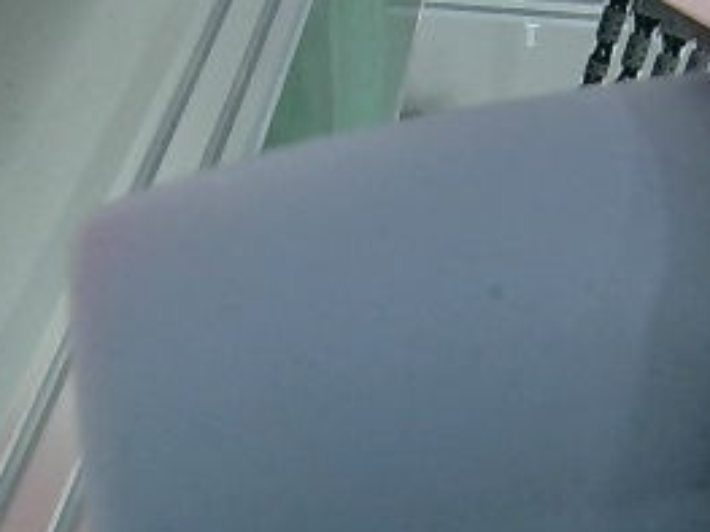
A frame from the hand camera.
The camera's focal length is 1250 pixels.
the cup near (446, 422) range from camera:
0.111 m
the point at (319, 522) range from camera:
0.113 m
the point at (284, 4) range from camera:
0.619 m
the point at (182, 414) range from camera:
0.117 m
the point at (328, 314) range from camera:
0.116 m
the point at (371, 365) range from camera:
0.113 m
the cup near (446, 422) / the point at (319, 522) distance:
0.015 m
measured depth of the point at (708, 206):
0.115 m
